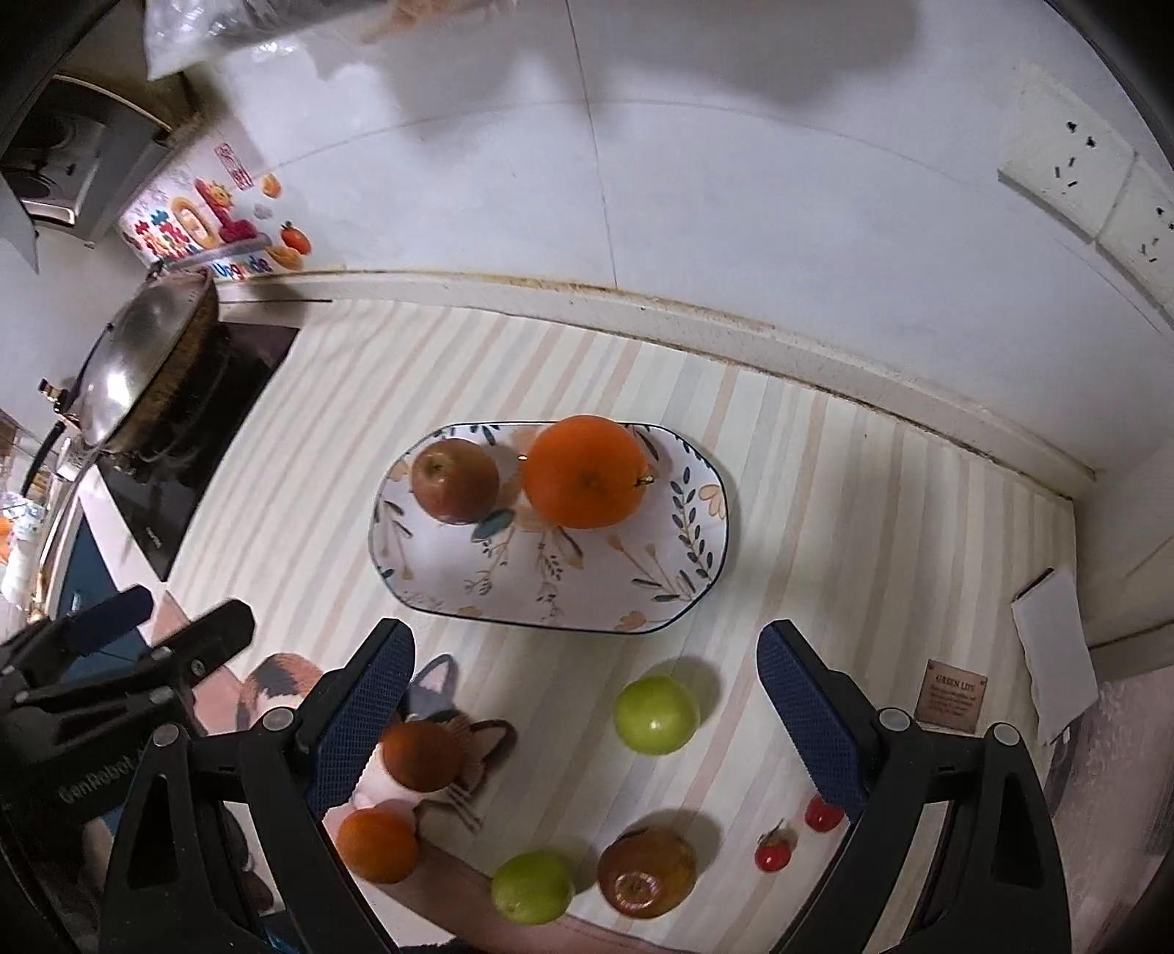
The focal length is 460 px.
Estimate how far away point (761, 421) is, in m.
0.360
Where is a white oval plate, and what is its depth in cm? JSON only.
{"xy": [637, 574], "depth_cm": 31.9}
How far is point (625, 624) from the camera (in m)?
0.290
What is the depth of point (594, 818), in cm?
25.9
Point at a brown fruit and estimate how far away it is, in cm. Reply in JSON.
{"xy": [454, 475], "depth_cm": 30.7}
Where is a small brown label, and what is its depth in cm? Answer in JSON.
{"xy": [952, 693], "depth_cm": 24.4}
